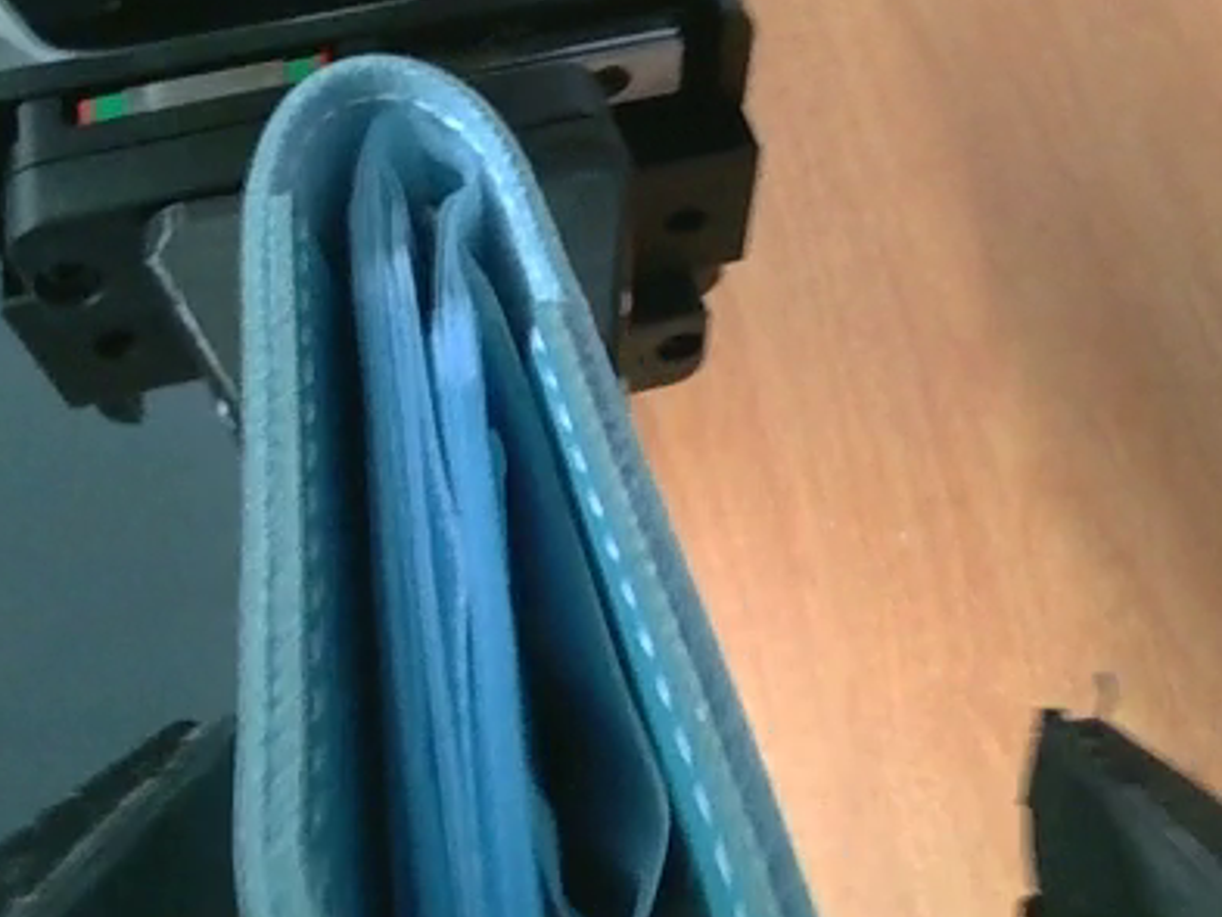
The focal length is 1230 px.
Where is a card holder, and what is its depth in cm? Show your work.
Location: (508, 825)
Opposite edges: (239, 687), (678, 559)
Apparent size = √((678 - 239)² + (687 - 559)²) = 457 px
Actual size ≈ 2.4 cm
Depth = focal length · actual size / apparent size = 1230 · 2.4 / 457 = 6.5 cm
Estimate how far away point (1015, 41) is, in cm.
47.8
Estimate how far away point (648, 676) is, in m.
0.064
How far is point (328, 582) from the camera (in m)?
0.070
